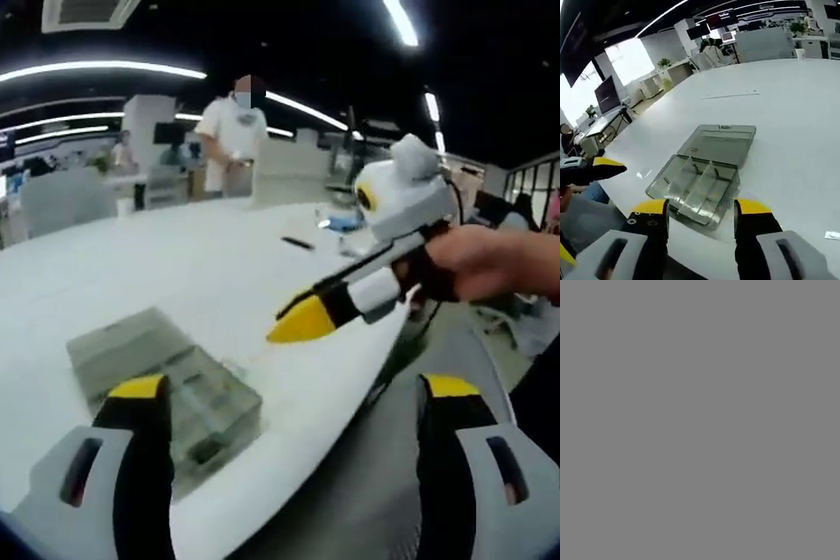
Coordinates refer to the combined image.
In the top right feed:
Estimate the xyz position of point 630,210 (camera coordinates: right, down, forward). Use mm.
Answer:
(-177, 181, 302)

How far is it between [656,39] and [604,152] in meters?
5.993

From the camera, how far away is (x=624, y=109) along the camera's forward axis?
2.760 feet

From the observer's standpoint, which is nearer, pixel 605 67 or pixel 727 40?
pixel 727 40

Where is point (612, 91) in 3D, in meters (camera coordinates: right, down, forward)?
(-0.591, -0.328, 0.795)

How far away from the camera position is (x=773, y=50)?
88.7cm

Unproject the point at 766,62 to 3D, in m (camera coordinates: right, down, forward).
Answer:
(0.487, -0.557, 0.836)

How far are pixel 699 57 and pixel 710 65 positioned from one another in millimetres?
234

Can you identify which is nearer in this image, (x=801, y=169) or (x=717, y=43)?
(x=801, y=169)

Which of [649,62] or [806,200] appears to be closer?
[806,200]

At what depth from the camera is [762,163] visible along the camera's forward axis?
274mm

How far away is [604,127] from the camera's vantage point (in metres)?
0.717

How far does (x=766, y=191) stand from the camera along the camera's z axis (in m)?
0.224

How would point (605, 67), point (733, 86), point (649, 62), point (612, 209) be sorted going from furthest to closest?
point (649, 62)
point (605, 67)
point (733, 86)
point (612, 209)

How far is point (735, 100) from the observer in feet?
1.753

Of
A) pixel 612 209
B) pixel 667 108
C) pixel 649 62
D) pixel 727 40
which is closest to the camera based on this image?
pixel 612 209

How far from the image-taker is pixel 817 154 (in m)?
0.222

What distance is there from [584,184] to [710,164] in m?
0.223

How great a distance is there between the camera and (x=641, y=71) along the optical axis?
14.762ft

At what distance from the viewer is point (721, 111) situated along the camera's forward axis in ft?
1.664

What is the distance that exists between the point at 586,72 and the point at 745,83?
15.010ft

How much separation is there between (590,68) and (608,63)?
76.0 cm

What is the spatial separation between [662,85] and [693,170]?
14.168ft
